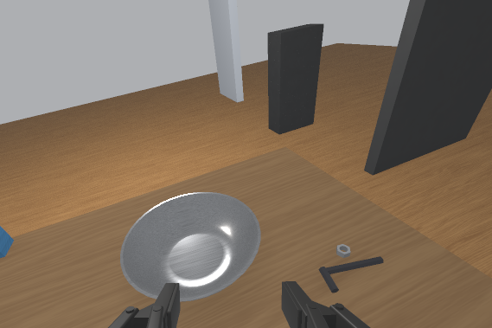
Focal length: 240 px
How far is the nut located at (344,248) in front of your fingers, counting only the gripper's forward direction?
I'd say 10.1 cm.
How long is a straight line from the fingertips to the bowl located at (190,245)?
The bowl is 14.3 cm away.
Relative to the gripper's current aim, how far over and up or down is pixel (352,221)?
Translate 16.3 cm right and 2.0 cm up.
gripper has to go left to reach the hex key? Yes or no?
no
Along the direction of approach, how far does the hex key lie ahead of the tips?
7.7 cm in the pointing direction.
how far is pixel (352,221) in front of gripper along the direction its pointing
13.8 cm more.
